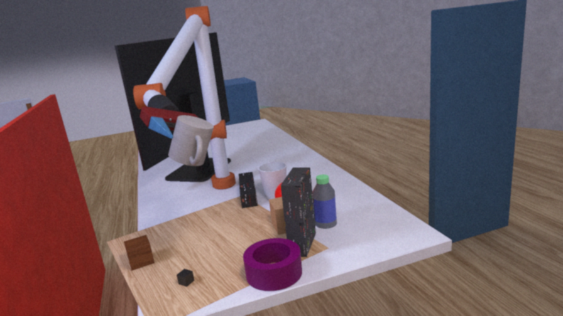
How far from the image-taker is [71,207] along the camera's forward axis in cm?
168.6

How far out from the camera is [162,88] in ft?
3.263

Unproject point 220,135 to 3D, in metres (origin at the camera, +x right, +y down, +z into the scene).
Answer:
(-0.185, -0.067, 1.227)

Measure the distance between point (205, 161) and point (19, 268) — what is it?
25.03 inches

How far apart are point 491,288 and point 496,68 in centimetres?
94.3

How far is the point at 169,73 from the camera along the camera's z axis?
3.368 ft

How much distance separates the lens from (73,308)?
1417 millimetres

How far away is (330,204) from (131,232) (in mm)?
1878

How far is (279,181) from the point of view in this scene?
112.5cm

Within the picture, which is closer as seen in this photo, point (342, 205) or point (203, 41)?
point (342, 205)

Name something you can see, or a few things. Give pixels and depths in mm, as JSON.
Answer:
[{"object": "box", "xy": [247, 190], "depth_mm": 1142}, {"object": "bottle", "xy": [324, 203], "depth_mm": 950}, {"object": "mug", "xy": [190, 140], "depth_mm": 745}]

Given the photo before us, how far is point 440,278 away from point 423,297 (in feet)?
0.525

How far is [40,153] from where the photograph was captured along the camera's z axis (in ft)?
4.619

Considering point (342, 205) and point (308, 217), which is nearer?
point (308, 217)

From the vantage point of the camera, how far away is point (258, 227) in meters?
1.013

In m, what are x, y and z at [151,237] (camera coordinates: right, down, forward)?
(-0.327, 0.201, 1.019)

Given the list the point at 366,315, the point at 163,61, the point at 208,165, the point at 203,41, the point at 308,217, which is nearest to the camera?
the point at 308,217

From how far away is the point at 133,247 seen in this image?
0.878 metres
